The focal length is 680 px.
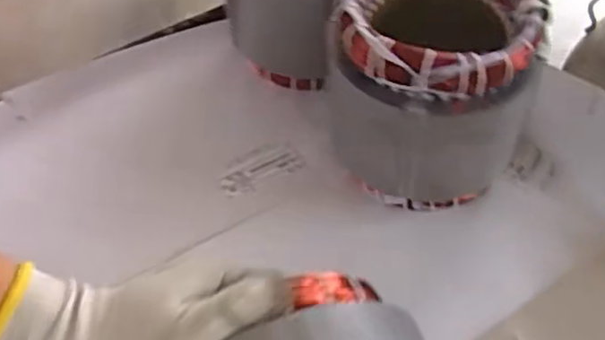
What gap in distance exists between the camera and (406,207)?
0.558 m

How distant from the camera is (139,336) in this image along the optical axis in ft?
1.101

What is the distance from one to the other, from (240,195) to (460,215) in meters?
0.183

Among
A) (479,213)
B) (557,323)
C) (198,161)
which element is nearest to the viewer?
(557,323)

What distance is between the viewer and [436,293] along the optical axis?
0.501m

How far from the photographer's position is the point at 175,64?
658 mm

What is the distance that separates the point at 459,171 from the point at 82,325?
0.939 feet

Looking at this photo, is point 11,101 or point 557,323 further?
point 11,101

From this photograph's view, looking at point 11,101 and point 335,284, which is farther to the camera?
point 11,101

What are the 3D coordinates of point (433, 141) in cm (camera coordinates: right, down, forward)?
(9.1, -2.0, 46.8)

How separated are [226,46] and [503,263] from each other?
33.5cm

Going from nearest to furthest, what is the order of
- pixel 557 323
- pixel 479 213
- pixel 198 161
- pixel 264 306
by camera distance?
pixel 264 306 → pixel 557 323 → pixel 479 213 → pixel 198 161

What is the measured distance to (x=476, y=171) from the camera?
507 millimetres

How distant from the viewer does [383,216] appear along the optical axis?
55.3 centimetres

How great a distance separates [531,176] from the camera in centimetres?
57.4

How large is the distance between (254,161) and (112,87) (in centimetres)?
16.1

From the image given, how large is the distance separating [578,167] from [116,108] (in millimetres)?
410

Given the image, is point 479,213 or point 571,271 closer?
point 571,271

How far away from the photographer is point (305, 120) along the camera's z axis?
619 mm

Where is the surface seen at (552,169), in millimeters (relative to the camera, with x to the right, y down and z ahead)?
(209, -1, 560)

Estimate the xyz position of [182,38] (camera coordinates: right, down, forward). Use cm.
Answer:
(-11.7, -12.9, 67.1)

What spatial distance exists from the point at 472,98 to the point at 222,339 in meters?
0.232

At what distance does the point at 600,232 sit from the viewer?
1.685 ft
